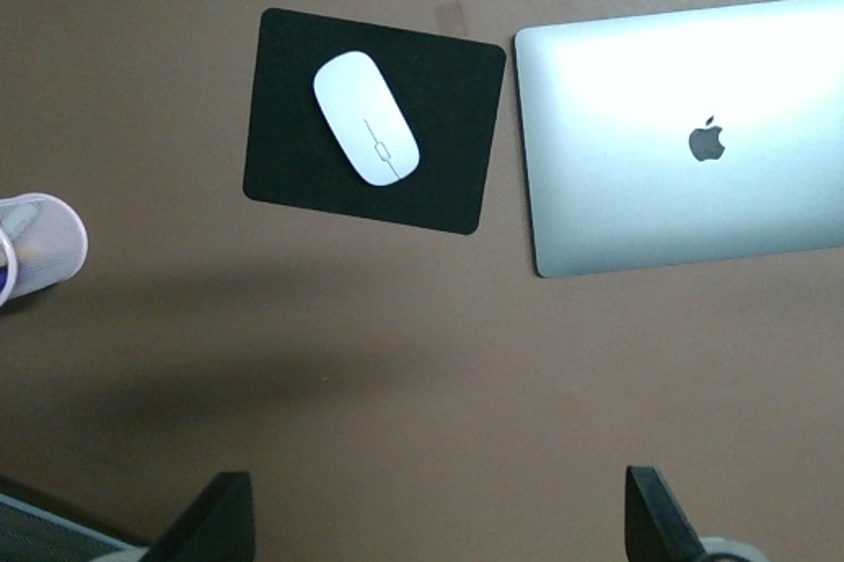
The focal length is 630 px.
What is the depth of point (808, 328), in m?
0.566
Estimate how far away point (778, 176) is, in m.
0.537
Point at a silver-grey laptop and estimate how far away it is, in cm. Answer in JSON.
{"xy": [696, 136], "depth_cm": 53.1}
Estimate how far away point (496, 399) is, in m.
0.578
